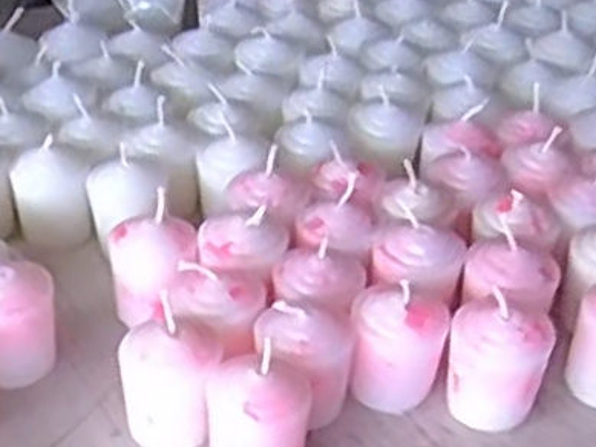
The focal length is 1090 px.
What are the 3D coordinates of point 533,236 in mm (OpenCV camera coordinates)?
(103, 6, 484)

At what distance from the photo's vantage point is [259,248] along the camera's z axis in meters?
0.458

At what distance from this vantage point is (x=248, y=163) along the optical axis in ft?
1.701

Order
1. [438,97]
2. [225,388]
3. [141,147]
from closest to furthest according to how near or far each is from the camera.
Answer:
[225,388] → [141,147] → [438,97]

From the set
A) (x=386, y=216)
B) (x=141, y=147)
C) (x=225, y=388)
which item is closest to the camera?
(x=225, y=388)

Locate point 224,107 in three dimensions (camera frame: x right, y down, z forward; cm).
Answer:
(-3.8, -5.9, 56.3)

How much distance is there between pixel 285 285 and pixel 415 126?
0.154 metres

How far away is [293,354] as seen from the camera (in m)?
0.406

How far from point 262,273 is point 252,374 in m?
0.073

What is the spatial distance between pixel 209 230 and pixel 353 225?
6.3 centimetres

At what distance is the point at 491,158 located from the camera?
21.45 inches

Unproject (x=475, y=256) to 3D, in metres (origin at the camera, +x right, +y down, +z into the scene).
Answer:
(0.074, 0.014, 0.459)

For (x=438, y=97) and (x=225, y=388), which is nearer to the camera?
(x=225, y=388)

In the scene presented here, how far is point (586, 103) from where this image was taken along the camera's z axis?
58.0cm

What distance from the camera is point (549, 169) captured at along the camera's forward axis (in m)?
0.524

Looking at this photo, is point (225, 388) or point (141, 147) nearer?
point (225, 388)

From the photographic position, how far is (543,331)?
0.419m

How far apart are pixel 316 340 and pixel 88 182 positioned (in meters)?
0.166

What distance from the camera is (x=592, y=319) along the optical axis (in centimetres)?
43.7

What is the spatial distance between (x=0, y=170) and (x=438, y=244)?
0.689ft

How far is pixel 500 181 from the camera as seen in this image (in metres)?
0.517

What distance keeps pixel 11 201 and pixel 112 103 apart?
0.290 feet

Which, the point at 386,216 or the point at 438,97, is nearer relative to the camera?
the point at 386,216
